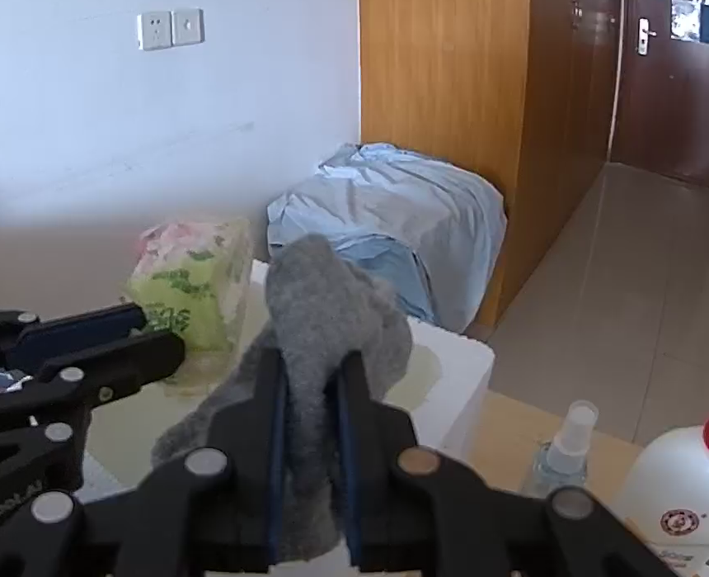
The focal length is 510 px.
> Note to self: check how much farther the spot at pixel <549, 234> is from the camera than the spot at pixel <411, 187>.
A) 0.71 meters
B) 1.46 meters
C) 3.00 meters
A)
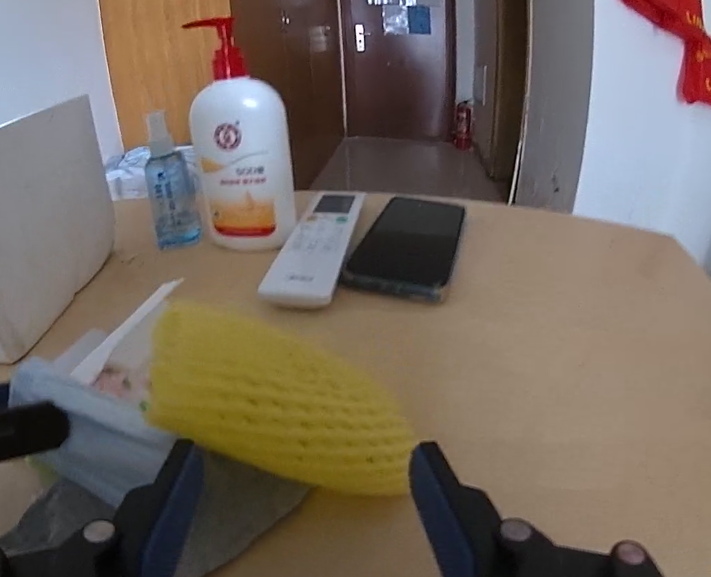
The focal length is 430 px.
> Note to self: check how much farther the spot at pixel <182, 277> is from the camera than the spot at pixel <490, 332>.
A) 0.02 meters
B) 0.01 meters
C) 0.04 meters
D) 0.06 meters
D)
